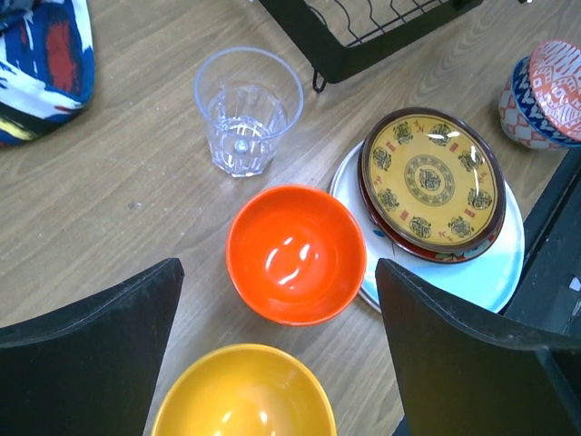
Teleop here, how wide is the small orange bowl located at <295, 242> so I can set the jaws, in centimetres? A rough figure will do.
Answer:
11 cm
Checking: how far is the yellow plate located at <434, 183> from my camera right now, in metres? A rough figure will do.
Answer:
0.35 m
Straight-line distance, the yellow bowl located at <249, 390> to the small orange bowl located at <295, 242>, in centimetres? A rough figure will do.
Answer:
12 cm
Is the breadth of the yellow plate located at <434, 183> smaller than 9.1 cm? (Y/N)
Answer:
N
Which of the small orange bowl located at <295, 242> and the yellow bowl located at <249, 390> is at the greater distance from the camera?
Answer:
The small orange bowl
